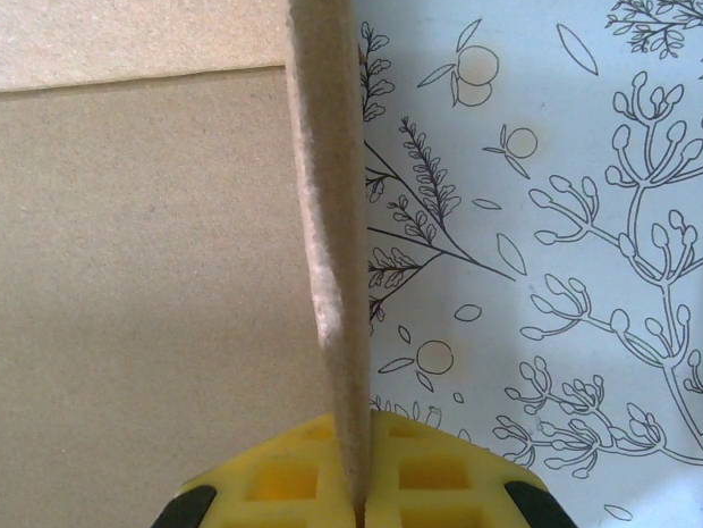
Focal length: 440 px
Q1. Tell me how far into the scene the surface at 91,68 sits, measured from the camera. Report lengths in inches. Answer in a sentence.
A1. The surface at 91,68 sits 4.3 inches from the camera.

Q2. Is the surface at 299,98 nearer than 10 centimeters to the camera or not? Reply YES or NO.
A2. YES.

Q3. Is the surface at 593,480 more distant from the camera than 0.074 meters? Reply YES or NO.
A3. YES.

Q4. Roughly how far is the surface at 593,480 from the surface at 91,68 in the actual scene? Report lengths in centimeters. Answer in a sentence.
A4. The surface at 593,480 and the surface at 91,68 sit about 16.0 centimeters from each other.

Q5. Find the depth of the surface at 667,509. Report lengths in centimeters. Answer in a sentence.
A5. The estimated depth of the surface at 667,509 from the camera is 10.6 centimeters.

